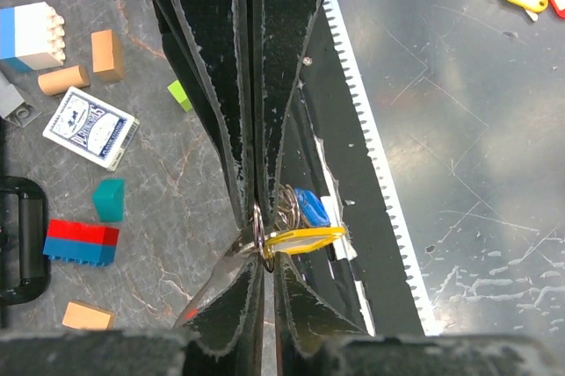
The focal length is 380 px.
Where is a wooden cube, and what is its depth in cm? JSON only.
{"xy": [105, 41], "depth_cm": 43.1}
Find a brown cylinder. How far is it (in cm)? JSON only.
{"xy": [71, 76], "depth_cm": 43.3}
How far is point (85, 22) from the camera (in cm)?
46.4
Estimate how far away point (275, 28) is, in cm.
9.4
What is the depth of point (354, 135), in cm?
41.5
